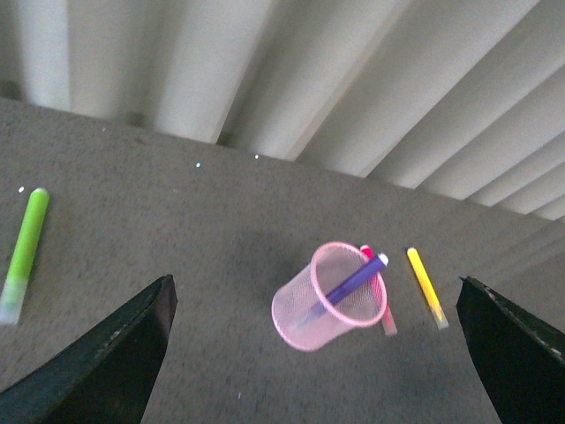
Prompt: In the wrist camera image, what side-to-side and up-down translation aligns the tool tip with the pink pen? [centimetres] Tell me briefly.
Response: Go 13.5 centimeters right and 29.2 centimeters down.

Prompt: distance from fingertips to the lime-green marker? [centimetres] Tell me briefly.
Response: I estimate 31.8 centimeters.

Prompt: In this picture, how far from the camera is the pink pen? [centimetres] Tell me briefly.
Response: 47.0 centimeters or so.

